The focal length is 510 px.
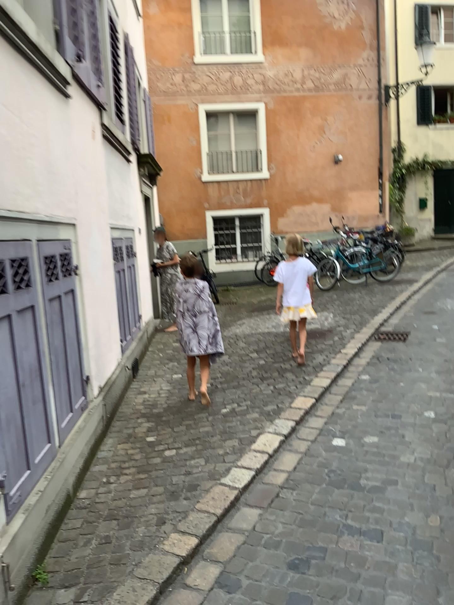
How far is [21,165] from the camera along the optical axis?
7.89ft

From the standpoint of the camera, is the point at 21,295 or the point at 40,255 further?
the point at 40,255

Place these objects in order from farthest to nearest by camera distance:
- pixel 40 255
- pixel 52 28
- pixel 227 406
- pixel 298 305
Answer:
pixel 298 305, pixel 227 406, pixel 52 28, pixel 40 255

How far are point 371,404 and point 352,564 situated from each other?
181cm

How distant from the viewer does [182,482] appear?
2.86m

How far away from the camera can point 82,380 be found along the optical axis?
11.2ft

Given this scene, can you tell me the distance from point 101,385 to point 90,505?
4.19 ft

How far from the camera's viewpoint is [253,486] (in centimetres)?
280

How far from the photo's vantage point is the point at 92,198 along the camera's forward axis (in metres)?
3.94

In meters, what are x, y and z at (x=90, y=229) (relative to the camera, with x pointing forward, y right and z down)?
(3.80, -1.04, -0.54)

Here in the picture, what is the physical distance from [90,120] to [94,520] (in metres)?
2.95

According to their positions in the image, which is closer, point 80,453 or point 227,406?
point 80,453

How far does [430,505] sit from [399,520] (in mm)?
209

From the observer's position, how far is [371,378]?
14.4ft

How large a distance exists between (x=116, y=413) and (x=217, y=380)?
1.04 m

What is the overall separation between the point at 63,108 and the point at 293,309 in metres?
2.75

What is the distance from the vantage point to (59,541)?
2.42m

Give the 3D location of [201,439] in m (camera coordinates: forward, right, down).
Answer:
(3.42, -0.18, 0.94)

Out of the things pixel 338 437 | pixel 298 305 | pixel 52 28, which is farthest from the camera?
pixel 298 305

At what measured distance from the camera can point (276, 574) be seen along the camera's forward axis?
2119mm

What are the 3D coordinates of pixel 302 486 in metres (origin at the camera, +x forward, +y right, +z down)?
(2.75, 0.41, 1.02)

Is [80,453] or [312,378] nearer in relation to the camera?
[80,453]

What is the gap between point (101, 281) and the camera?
13.6ft
